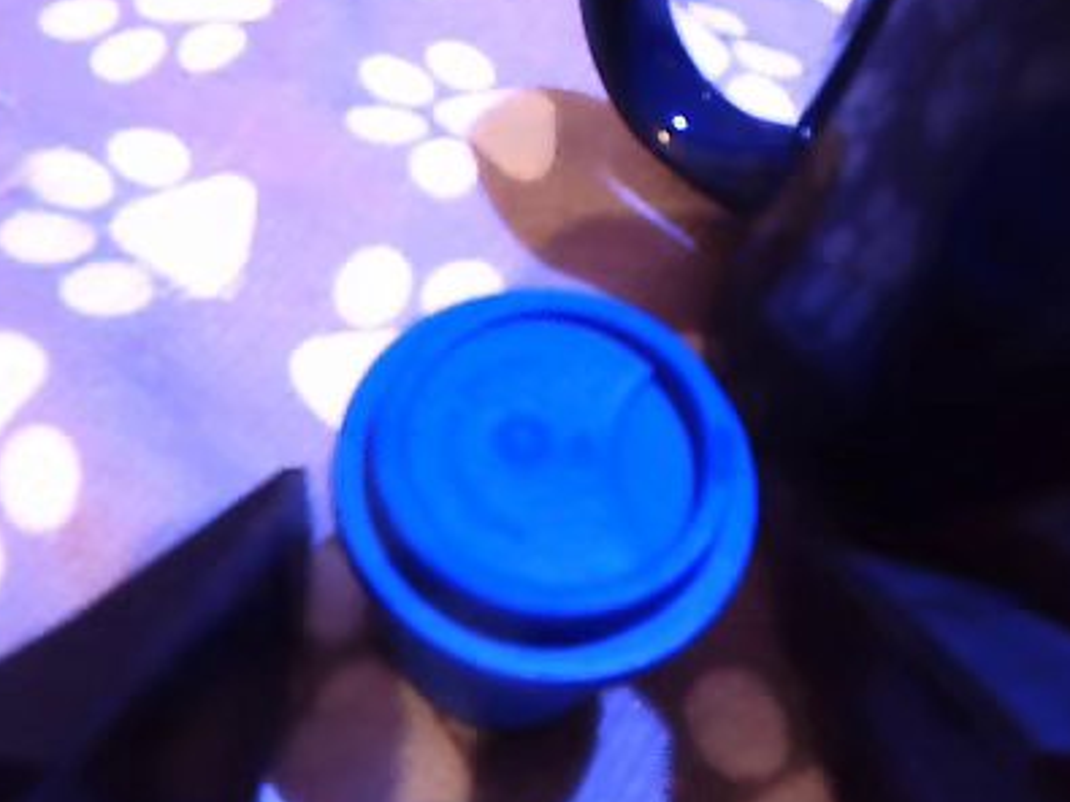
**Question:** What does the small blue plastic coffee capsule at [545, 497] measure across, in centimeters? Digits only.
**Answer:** 3.4

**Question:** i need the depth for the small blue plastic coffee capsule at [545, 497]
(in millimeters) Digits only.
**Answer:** 100

